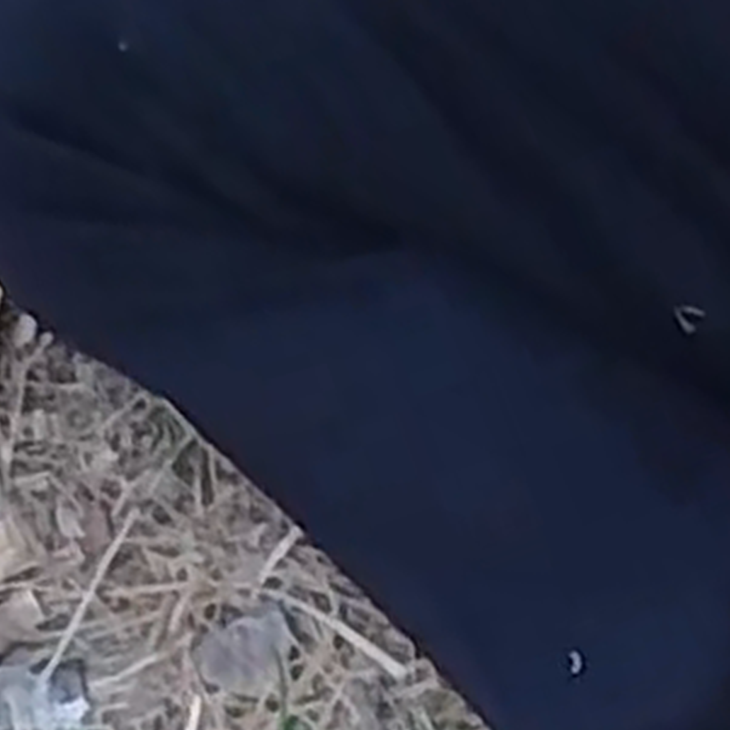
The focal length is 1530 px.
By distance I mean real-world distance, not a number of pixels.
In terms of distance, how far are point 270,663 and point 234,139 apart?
0.17m

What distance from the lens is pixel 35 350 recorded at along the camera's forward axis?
1.732ft

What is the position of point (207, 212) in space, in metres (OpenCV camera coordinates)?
(-0.043, -0.042, 0.419)

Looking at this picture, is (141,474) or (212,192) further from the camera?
(141,474)

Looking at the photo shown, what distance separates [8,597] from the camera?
0.50 metres

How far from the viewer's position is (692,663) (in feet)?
1.41

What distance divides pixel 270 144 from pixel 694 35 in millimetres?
129

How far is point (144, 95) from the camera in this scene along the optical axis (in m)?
0.41

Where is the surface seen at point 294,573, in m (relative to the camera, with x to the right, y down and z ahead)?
(-0.022, 0.066, 0.498)

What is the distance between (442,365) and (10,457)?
0.17m

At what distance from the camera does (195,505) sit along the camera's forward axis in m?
0.51

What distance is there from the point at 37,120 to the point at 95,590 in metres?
0.15

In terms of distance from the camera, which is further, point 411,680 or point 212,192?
point 411,680

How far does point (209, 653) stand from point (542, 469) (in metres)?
0.13

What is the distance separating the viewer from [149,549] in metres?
0.50

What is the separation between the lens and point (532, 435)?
16.63 inches

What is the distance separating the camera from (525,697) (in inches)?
17.38

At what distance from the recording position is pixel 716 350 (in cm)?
42.1

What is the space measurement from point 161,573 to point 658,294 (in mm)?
186

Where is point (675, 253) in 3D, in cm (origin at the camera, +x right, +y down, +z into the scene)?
(8.7, -3.1, 42.3)

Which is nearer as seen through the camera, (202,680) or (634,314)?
(634,314)
